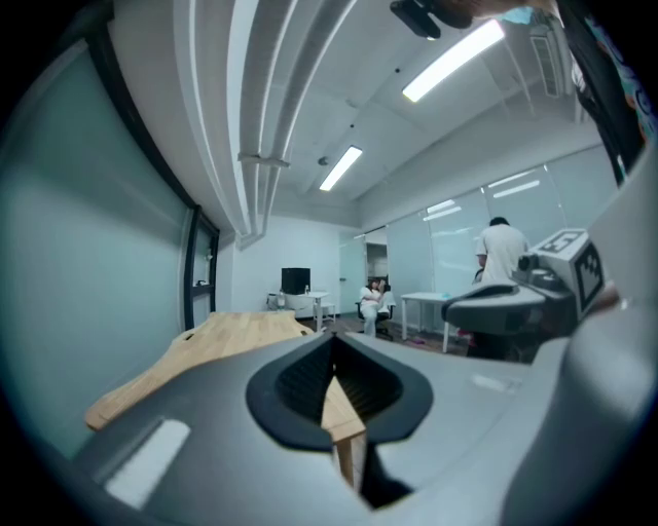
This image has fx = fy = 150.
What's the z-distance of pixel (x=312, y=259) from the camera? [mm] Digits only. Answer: 3895
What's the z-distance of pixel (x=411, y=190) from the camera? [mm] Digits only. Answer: 3126
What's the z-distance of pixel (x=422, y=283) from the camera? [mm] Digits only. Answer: 2886
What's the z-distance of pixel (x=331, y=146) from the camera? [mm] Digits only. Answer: 2591
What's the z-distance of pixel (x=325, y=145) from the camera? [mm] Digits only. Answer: 2562
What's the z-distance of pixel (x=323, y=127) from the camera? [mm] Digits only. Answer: 2153
